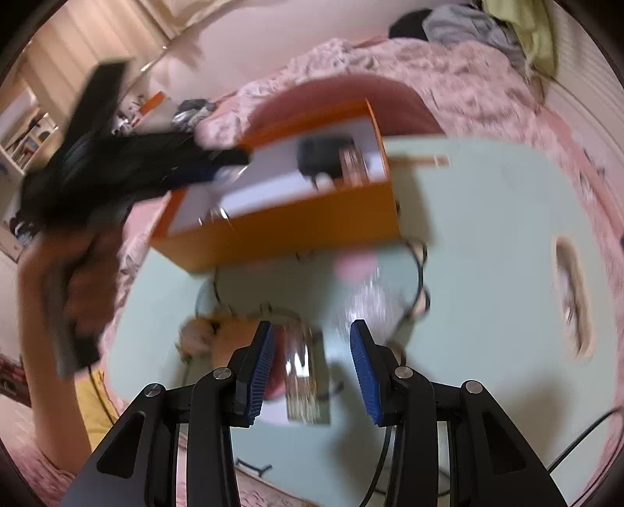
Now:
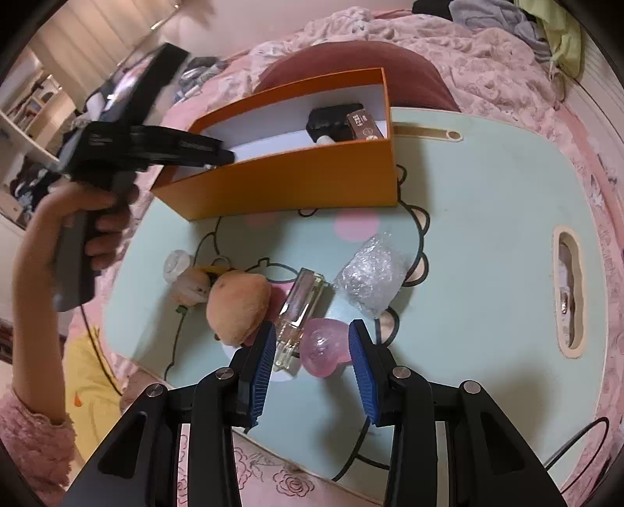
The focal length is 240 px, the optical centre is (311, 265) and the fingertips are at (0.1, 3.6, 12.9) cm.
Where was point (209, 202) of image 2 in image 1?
[208, 253]
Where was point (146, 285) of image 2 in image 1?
[149, 334]
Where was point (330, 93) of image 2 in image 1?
[320, 130]
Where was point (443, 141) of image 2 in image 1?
[433, 167]
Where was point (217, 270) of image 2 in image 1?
[220, 319]
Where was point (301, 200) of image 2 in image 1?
[299, 243]
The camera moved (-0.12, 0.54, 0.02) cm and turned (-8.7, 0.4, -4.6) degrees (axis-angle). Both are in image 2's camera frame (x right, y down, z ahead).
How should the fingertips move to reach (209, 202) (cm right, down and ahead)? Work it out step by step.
Match in image 1: (208, 253)
Lens distortion: small
Without the rotation = (208, 253) rotated by (8.7, -0.4, 4.6) degrees = (207, 207)
Parallax in y = 207 - 202 = 5 px, too small to triangulate
Estimated depth ≈ 21.9 cm
Right of the camera ≈ -10.2 cm
Down from the camera ≈ -6.2 cm
Offset = (right, down, depth) - fingertips = (-10.2, -6.2, 21.9) - (0.1, 3.6, 12.9) = (-10.3, -9.8, 9.0) cm
Between the fingers? no
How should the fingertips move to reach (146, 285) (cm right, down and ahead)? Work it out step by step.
Match in image 1: (149, 334)
Lens distortion: too large to triangulate
Estimated depth ≈ 25.7 cm
Right of the camera ≈ -21.4 cm
Down from the camera ≈ 2.6 cm
Offset = (right, down, depth) - fingertips = (-21.4, 2.6, 25.7) - (0.1, 3.6, 12.9) = (-21.5, -1.0, 12.8) cm
Between the fingers? no
